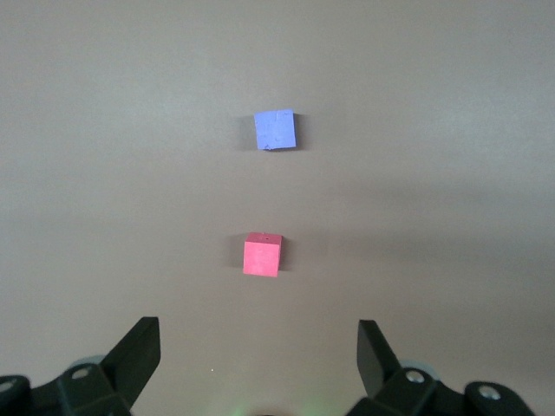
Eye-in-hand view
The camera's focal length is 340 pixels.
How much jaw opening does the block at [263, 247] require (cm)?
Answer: 6.2 cm
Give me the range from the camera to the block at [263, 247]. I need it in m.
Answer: Approximately 0.573 m.
